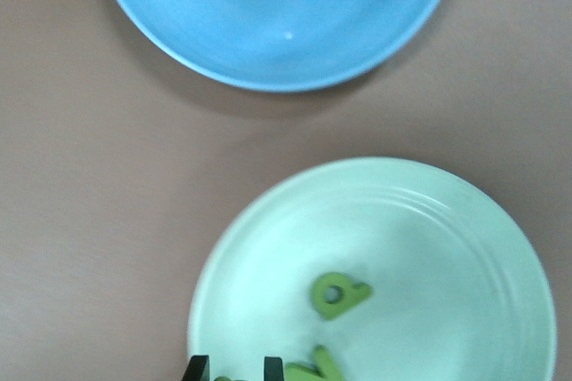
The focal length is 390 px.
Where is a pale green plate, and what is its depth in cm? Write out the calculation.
Pixel: (447, 354)
Endpoints: (225, 233), (553, 363)
Apparent size = √((553 - 225)² + (363 - 233)²) = 353 px
True size ≈ 19.5 cm
Depth = focal length × true size / apparent size = 390 × 19.5 / 353 = 21.5 cm
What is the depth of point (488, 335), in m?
0.23
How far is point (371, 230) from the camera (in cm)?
22.6
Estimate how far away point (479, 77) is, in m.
0.23
